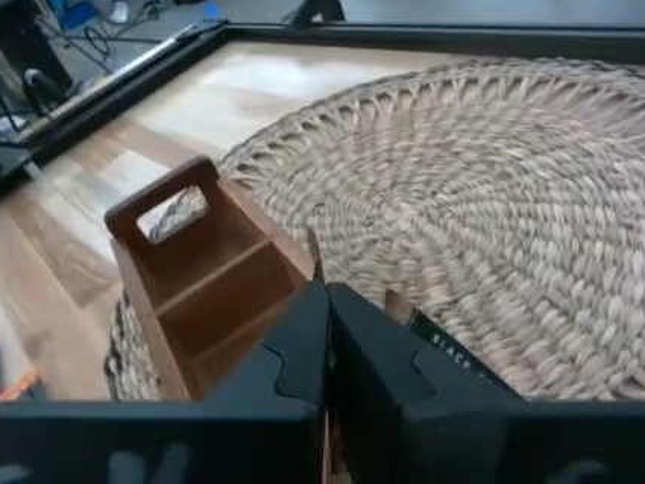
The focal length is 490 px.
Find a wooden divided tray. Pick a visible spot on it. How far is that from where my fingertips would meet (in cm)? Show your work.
Where the fingertips would meet: at (325, 298), depth: about 10.9 cm
Wooden divided tray: at (213, 278), depth: about 22.7 cm
Forward = object depth - fingertip depth = 22.7 - 10.9 = 11.8 cm
Right of the fingertips: about -4.0 cm
Down from the fingertips: about 1.1 cm
Distance = sqrt(forward^2 + right^2 + down^2) = sqrt(11.8^2 + (-4.0)^2 + 1.1^2) = 12.5 cm
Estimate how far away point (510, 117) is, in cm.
31.8
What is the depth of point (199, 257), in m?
0.299
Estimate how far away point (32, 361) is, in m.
0.312
